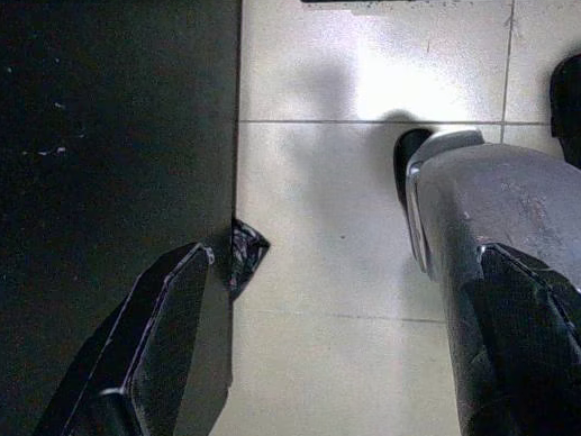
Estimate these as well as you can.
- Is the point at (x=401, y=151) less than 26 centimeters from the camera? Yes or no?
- no
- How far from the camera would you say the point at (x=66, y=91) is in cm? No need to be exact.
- 29 centimeters
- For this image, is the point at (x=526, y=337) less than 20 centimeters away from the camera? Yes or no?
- yes
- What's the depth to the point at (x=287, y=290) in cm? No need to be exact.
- 69 centimeters
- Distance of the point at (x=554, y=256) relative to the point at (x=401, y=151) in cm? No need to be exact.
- 49 centimeters
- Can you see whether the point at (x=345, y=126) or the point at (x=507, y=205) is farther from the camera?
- the point at (x=345, y=126)
